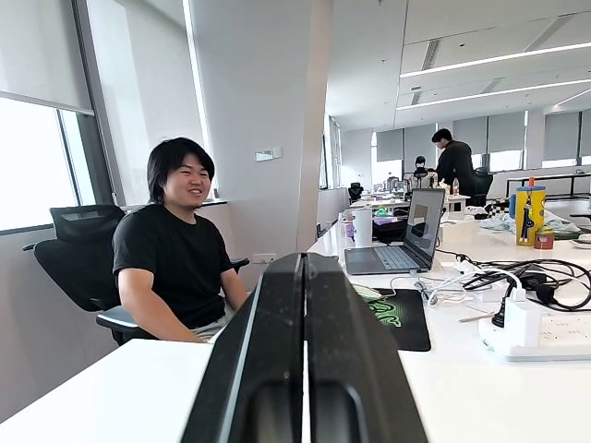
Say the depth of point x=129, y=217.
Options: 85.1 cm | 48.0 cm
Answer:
85.1 cm
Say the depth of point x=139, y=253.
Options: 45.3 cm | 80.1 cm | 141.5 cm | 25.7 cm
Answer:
80.1 cm
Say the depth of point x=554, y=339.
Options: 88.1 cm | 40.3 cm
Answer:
40.3 cm
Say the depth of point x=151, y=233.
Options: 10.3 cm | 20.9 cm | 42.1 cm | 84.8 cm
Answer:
84.8 cm
